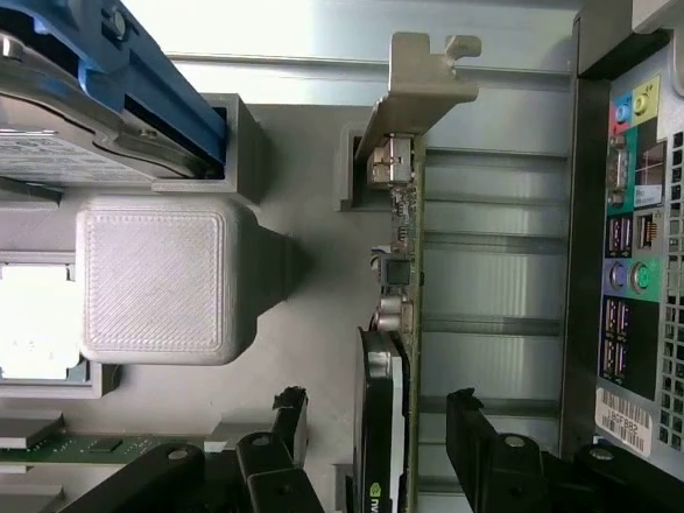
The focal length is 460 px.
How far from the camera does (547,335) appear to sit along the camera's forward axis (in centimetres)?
21.9

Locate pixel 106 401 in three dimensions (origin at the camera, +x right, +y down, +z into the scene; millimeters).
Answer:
(-112, 69, 218)

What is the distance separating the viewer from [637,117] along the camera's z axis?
0.182 metres

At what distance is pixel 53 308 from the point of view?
0.202 m

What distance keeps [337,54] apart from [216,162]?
89 mm

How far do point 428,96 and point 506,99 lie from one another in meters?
0.143

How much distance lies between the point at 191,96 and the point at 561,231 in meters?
0.174

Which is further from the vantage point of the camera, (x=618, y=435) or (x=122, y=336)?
(x=618, y=435)

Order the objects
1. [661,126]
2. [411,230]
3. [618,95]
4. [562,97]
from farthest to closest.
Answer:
[562,97] → [618,95] → [661,126] → [411,230]

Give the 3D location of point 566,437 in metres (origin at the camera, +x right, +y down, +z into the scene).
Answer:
(0.103, 0.083, 0.205)

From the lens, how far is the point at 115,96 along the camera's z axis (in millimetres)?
97

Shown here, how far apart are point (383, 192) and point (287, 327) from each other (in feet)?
0.254

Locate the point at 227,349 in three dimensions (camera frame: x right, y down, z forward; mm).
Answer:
(-19, 15, 77)

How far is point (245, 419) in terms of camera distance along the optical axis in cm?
21.8

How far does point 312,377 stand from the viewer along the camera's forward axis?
217 millimetres

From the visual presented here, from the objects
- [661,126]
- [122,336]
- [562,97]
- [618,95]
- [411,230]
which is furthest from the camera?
[562,97]

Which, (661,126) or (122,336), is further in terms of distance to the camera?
(661,126)

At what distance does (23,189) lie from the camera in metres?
0.195

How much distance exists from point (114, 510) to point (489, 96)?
21.7cm

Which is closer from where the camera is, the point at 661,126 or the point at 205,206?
the point at 205,206

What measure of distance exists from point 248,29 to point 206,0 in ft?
0.082

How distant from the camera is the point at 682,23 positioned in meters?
0.159

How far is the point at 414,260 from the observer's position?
0.137 meters
